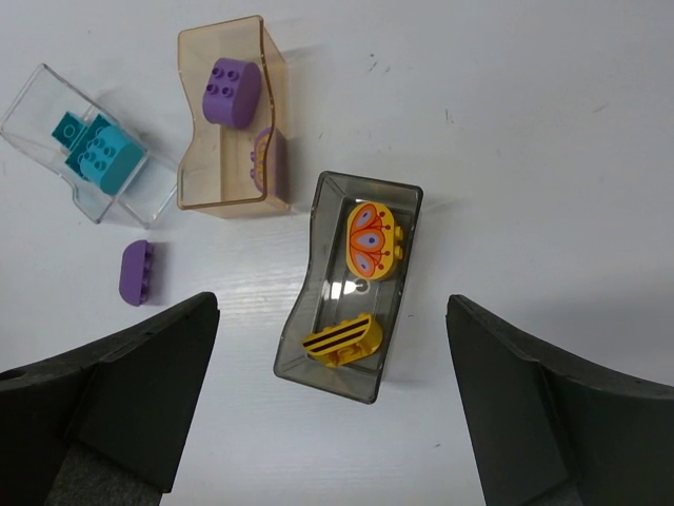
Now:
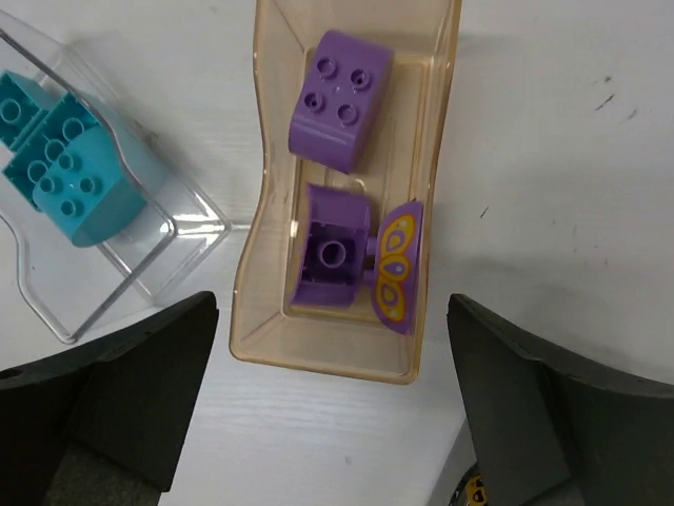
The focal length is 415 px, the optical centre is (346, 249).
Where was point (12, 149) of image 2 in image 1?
[69, 149]
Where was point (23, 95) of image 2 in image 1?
[76, 121]
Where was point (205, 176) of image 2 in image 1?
[174, 151]
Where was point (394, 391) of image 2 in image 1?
[285, 248]
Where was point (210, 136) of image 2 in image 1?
[173, 128]
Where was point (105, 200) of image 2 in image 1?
[117, 157]
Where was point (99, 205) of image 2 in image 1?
[114, 160]
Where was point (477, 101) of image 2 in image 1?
[308, 81]
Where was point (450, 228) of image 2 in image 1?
[303, 149]
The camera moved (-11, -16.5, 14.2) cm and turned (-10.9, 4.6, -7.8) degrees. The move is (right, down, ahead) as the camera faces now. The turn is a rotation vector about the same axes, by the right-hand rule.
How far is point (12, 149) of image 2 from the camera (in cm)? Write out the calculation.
In image 1: (69, 149)
Lens distortion: small
Corrected for the turn = (69, 149) rotated by (10.9, -4.6, 7.8) degrees = (17, 5)
Disparity in y = 5 − 149 = -144 px
Pixels from centre = 5 − 249 = -244 px
Depth = (focal length × move down − pixels from centre × move ahead) ÷ disparity = (415 × (-16.5) − (-244) × 14.2) ÷ (-144) = (-6847.5 − (-3464.8)) ÷ (-144) = -3382.7 ÷ (-144) = 23.5 cm
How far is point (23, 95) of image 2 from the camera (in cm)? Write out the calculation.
In image 1: (76, 121)
Lens distortion: small
Corrected for the turn = (76, 121) rotated by (10.9, -4.6, 7.8) degrees = (26, -28)
Disparity in y = -28 − 95 = -123 px
Pixels from centre = -28 − 249 = -277 px
Depth = (focal length × move down − pixels from centre × move ahead) ÷ disparity = (415 × (-16.5) − (-277) × 14.2) ÷ (-123) = (-6847.5 − (-3933.4)) ÷ (-123) = -2914.1 ÷ (-123) = 23.7 cm
